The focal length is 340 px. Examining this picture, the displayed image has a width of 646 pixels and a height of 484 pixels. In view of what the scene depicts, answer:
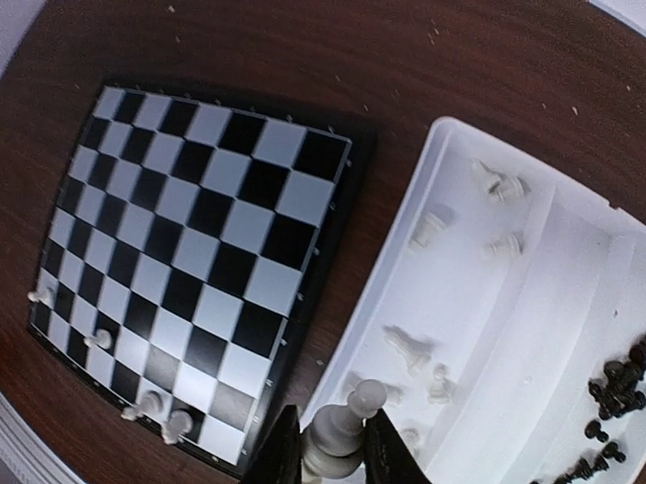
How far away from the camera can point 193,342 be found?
9.01 inches

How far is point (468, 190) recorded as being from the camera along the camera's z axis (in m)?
0.227

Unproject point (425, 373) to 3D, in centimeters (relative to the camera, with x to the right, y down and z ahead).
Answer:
(6.7, 9.2, 21.7)

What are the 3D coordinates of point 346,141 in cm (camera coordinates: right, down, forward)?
(1.3, -6.7, 23.0)

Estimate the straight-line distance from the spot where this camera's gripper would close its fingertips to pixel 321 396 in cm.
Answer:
10.6

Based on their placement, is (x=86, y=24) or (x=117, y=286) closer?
(x=117, y=286)

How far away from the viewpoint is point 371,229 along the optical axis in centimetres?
23.7

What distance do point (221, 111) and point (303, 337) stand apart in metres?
0.180

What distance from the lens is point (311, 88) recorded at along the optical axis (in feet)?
0.836

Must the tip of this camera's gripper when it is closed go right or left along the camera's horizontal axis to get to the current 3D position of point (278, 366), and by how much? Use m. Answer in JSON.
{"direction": "left", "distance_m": 0.036}

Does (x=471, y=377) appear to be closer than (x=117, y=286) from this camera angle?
Yes

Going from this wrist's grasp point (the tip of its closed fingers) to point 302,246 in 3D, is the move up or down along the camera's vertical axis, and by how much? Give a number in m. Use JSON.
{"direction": "up", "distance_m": 0.050}

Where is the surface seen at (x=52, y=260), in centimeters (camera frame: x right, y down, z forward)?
(-26.6, 2.1, 25.7)

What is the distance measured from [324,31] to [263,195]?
0.157 metres

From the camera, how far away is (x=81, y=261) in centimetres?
25.1

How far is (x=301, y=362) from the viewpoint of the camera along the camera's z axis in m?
0.233

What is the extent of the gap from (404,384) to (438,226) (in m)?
0.110

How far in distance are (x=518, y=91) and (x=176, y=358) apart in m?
0.342

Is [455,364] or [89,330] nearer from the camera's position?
[455,364]

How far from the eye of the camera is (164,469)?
0.238m

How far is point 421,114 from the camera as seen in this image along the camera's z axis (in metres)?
0.241

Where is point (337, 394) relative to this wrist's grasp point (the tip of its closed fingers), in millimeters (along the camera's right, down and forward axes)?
(5, 53, 129)

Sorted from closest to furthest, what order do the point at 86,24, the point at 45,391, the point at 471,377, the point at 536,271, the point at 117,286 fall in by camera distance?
the point at 471,377, the point at 536,271, the point at 117,286, the point at 45,391, the point at 86,24

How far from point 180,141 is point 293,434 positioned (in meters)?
0.238

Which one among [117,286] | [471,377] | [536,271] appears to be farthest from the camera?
[117,286]

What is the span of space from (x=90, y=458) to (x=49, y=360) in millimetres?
113

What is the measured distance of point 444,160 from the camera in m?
0.231
